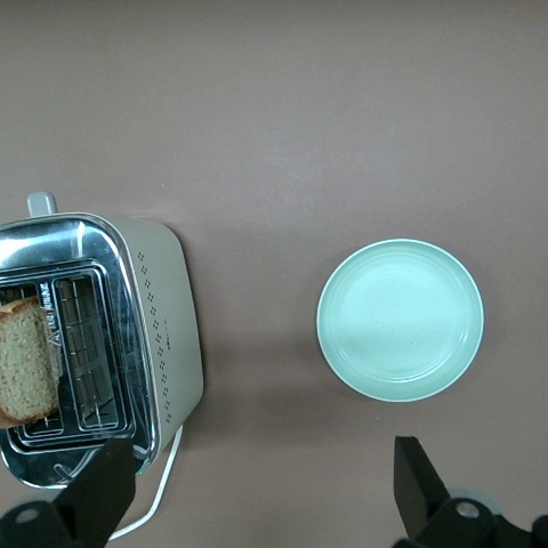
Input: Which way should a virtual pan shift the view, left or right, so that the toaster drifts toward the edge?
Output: right
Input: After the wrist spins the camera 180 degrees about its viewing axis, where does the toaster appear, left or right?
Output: right
